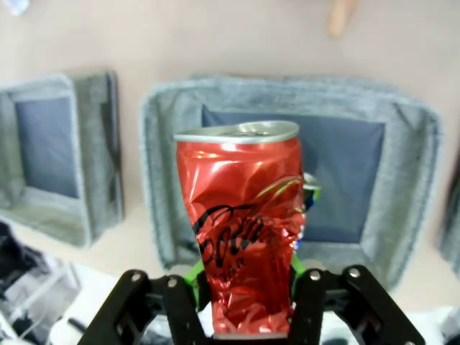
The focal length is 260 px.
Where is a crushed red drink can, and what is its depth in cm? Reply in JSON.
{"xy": [241, 177], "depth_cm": 9.7}
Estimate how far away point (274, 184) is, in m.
0.100
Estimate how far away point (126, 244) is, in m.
0.391
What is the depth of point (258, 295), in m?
0.111
